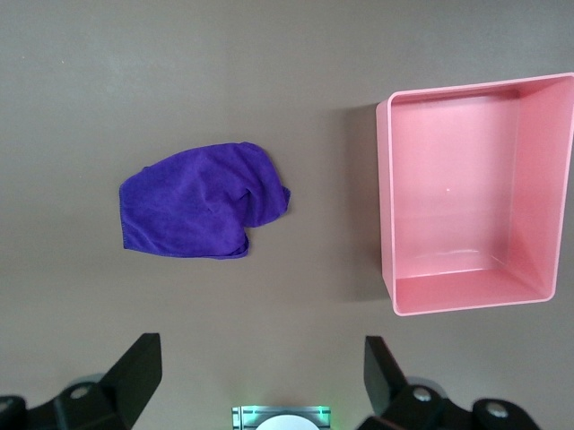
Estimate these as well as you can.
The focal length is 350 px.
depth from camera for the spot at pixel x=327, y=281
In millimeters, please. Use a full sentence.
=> The spot at pixel x=327, y=281 is at a depth of 616 mm.
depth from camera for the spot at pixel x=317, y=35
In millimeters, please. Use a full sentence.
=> The spot at pixel x=317, y=35 is at a depth of 505 mm.
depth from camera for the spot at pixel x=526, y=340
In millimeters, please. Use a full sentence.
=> The spot at pixel x=526, y=340 is at a depth of 651 mm.
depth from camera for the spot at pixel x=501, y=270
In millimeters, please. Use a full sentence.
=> The spot at pixel x=501, y=270 is at a depth of 600 mm.
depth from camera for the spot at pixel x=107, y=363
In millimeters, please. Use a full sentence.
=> The spot at pixel x=107, y=363 is at a depth of 662 mm.
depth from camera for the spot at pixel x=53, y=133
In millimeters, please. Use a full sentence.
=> The spot at pixel x=53, y=133 is at a depth of 543 mm.
